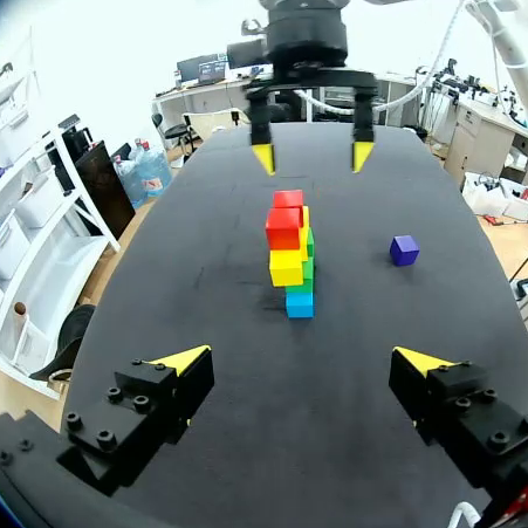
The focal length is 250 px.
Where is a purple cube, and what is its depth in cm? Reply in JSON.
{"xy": [405, 249], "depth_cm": 31.6}
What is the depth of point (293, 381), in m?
0.24
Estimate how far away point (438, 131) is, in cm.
208.6
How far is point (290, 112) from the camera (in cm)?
216.5
